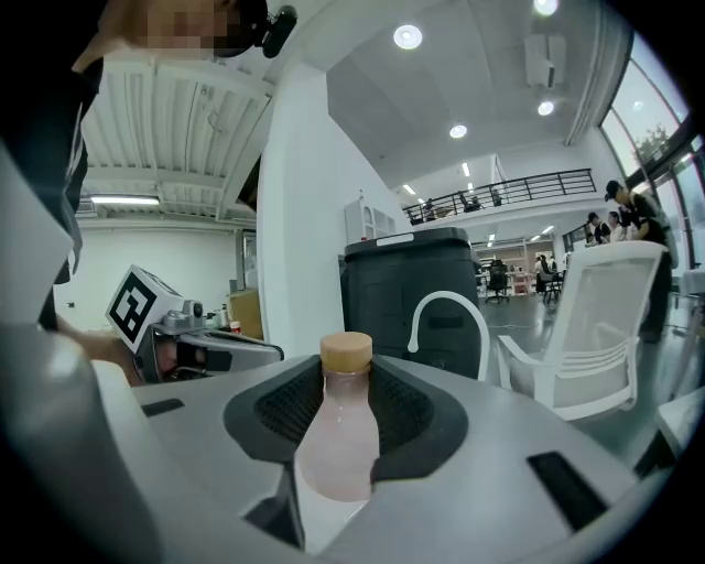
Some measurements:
Where in the image can you see the tan cap? Don't guess: give 'null' if it isn't shown.

(347, 351)

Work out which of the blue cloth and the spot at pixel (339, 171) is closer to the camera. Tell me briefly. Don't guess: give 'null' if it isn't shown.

null

